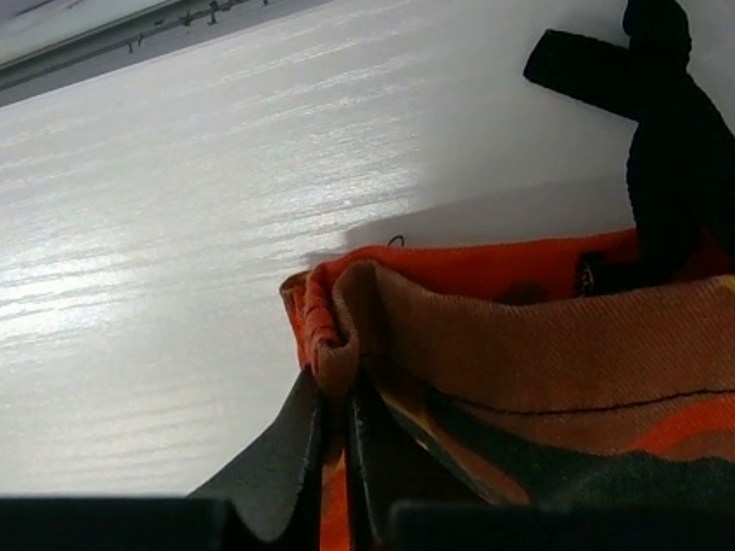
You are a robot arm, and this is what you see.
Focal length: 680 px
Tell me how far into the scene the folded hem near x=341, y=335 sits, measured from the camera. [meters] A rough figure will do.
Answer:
0.14 m
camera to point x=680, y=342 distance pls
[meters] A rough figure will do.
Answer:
0.13 m
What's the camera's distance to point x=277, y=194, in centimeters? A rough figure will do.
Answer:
14 cm
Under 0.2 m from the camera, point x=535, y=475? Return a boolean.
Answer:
true
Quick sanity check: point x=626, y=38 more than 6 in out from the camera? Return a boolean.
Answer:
false
